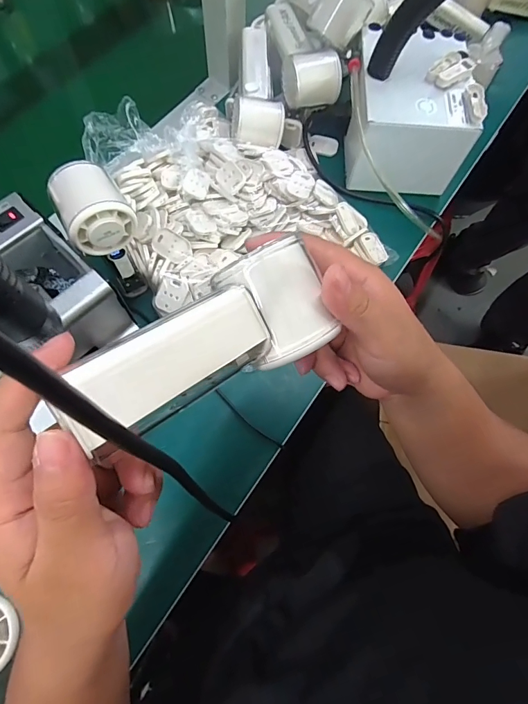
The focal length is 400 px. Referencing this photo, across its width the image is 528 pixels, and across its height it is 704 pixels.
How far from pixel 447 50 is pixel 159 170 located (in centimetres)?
36.0

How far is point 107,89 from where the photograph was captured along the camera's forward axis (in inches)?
29.19

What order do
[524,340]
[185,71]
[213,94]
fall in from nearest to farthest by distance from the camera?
1. [213,94]
2. [185,71]
3. [524,340]

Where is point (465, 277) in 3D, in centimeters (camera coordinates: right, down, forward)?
(64.2, -23.8, 126.6)

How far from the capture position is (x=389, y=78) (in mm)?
445

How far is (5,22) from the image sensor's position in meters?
0.719

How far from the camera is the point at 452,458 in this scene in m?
0.312

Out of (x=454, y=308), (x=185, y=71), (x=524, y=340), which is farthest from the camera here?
(x=454, y=308)

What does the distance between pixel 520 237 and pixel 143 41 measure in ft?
3.235

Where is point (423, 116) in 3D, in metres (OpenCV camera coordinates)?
(0.174, -0.257, 0.432)

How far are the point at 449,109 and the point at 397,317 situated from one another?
0.352 metres

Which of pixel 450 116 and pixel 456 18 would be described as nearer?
pixel 450 116

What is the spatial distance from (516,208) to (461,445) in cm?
98.0

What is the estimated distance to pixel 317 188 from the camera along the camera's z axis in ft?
1.528

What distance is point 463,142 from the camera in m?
0.446

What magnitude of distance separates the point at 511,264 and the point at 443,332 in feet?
0.899

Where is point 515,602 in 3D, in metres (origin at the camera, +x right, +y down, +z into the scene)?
(0.139, 0.138, 0.219)

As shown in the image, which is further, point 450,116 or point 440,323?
point 440,323

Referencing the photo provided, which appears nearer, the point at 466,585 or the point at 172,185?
the point at 466,585

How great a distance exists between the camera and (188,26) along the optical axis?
695 millimetres

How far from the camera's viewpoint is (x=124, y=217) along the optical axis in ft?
1.123

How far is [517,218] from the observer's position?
1.028 metres

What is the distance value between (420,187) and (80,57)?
70.1 cm
